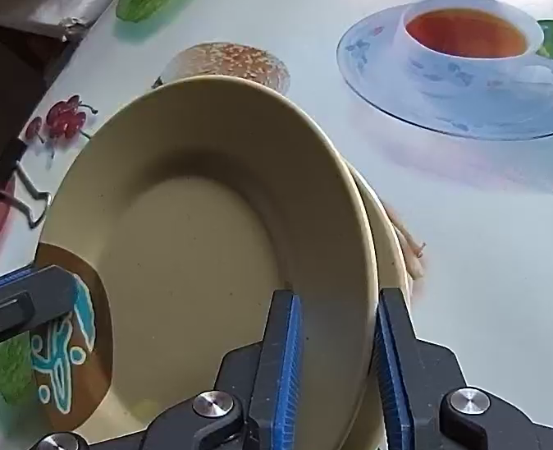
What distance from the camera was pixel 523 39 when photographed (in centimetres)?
16.6

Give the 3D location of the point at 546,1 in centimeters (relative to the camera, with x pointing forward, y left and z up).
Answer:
(16.6, -10.7, 8.8)

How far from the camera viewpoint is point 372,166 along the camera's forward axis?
178 mm

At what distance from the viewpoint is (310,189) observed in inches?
5.22

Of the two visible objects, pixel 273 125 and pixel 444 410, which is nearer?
pixel 444 410

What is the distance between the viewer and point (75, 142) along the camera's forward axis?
280 millimetres

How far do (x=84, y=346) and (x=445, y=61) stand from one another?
0.577 ft

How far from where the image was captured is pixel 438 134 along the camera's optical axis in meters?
0.170

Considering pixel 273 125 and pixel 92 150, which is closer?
pixel 273 125

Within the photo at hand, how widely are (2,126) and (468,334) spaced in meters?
1.087

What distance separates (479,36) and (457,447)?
159 millimetres

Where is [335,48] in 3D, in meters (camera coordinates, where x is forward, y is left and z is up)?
(0.208, -0.025, 0.076)

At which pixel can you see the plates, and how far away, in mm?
(206, 266), 162 mm

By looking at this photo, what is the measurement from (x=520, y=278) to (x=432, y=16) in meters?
0.116

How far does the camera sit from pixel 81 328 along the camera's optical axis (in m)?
0.180

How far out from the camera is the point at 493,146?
15.8 centimetres

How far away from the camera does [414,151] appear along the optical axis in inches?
6.77

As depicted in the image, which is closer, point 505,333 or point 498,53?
point 505,333
